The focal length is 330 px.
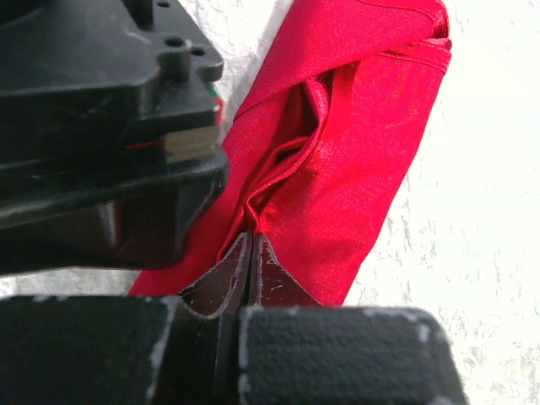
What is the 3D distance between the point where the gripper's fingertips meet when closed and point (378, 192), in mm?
62

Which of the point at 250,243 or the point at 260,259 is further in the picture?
the point at 250,243

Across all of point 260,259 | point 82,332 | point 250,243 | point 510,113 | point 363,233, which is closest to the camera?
point 82,332

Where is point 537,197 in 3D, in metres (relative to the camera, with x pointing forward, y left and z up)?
(0.202, -0.167, 0.004)

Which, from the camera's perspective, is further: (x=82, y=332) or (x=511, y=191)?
(x=511, y=191)

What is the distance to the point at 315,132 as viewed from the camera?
139mm

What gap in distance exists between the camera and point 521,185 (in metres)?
0.199

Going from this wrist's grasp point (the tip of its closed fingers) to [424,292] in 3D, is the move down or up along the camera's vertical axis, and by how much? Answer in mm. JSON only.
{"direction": "down", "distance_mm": 32}

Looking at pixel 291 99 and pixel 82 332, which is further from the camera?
pixel 291 99

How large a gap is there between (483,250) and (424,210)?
0.159ft

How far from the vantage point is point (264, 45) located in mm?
155

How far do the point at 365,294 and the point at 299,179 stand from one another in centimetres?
7.6

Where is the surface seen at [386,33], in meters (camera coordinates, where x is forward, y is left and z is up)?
(0.141, -0.051, 0.074)

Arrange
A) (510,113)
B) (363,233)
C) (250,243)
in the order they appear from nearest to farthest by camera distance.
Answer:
(250,243) → (363,233) → (510,113)

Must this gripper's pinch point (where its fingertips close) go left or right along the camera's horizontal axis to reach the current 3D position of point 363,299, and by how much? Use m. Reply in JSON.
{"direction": "right", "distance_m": 0.056}

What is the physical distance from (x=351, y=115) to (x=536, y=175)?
14.1 centimetres

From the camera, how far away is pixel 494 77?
0.189 meters

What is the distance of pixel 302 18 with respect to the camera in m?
0.141

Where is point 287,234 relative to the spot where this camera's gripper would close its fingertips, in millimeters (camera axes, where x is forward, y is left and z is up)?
(2, -14, 4)

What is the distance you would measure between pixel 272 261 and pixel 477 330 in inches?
6.33

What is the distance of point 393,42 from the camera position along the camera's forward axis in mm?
142

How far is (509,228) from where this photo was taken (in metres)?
0.198

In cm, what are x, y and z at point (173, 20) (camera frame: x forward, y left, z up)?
(6.7, 2.0, 3.8)

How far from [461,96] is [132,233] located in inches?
7.34

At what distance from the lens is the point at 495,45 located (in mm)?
189

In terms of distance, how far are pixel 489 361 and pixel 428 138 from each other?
5.56 inches

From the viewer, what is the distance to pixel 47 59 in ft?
0.139
